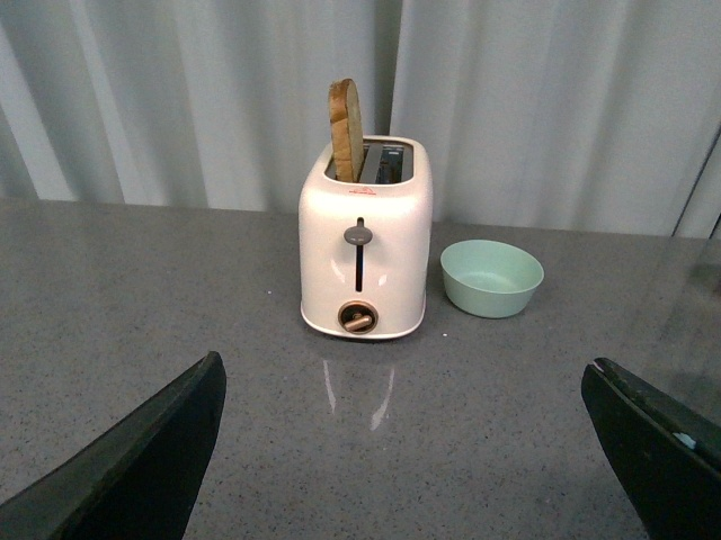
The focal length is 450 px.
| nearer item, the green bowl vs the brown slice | The brown slice. |
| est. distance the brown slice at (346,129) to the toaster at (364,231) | 0.12 metres. |
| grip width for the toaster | 0.12 metres. |
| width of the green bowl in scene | 0.12 metres. |
